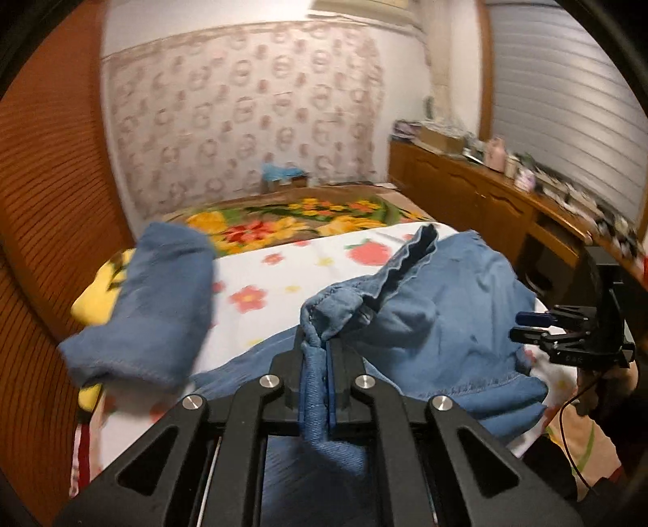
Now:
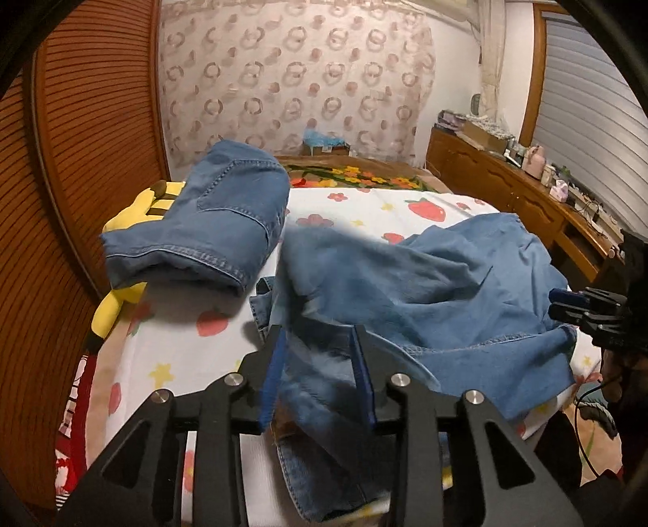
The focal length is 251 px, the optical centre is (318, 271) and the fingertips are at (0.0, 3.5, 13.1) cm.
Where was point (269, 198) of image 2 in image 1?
[193, 290]
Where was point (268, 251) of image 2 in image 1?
[198, 344]
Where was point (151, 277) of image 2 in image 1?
[106, 379]
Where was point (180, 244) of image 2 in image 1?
[118, 355]
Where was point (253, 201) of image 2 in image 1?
[177, 296]
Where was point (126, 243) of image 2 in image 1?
[80, 353]
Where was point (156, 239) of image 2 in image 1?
[101, 350]
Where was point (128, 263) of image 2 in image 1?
[85, 372]
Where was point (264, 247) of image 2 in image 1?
[190, 344]
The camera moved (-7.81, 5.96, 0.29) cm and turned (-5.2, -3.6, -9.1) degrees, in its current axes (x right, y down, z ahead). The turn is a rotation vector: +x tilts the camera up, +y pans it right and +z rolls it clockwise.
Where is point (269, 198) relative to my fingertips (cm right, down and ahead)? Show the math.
Same point in image 1: (193, 290)
Lens distortion: too large to triangulate
Depth ≈ 28.7 cm
Right of the camera ≈ -5.9 cm
Down from the camera ≈ -8.7 cm
Offset = (right, down, depth) - fingertips = (-5.9, -8.7, 28.7) - (0.0, 3.5, 13.1) = (-5.9, -12.2, 15.6) cm
Would the fingertips close on that exact spot? no
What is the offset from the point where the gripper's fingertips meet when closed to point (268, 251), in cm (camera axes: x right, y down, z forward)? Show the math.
Same point in image 1: (198, 344)
Lens distortion: too large to triangulate
Depth ≈ 27.2 cm
Right of the camera = (x - centre x) · depth / focal length = (268 - 318) · 27.2 / 251 = -5.4 cm
Down from the camera = (y - centre y) · depth / focal length = (251 - 271) · 27.2 / 251 = -2.2 cm
Offset = (right, down, depth) - fingertips = (-5.4, -2.2, 27.2) - (0.0, 3.5, 13.1) = (-5.4, -5.7, 14.1) cm
Would the fingertips close on that exact spot? no
